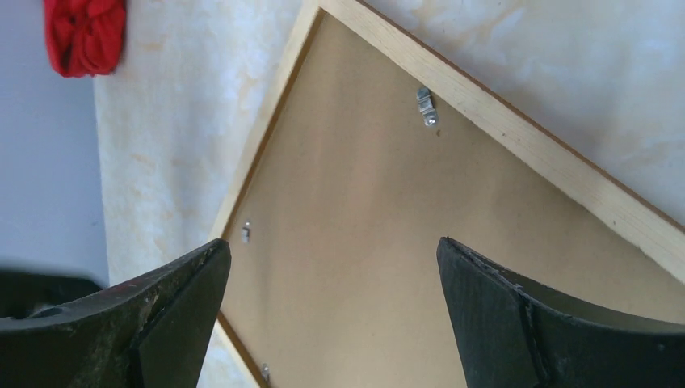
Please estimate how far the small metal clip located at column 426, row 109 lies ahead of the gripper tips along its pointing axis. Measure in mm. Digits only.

90

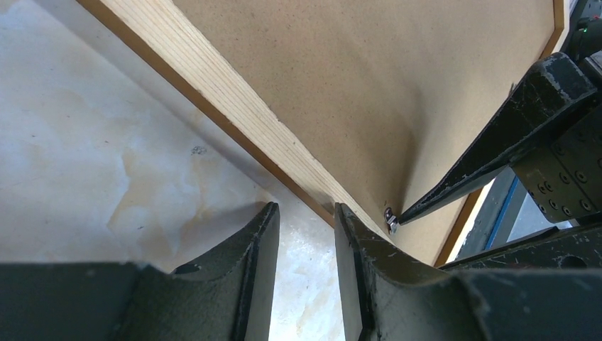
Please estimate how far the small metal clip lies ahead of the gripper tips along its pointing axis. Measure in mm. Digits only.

28

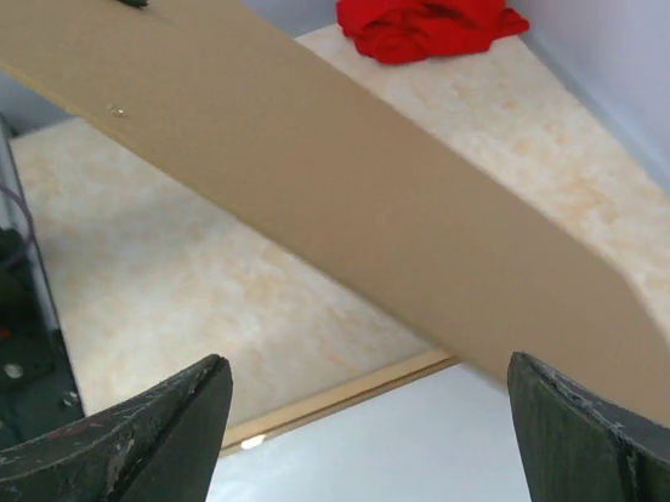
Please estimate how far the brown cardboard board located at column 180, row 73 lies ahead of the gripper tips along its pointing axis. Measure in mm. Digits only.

123

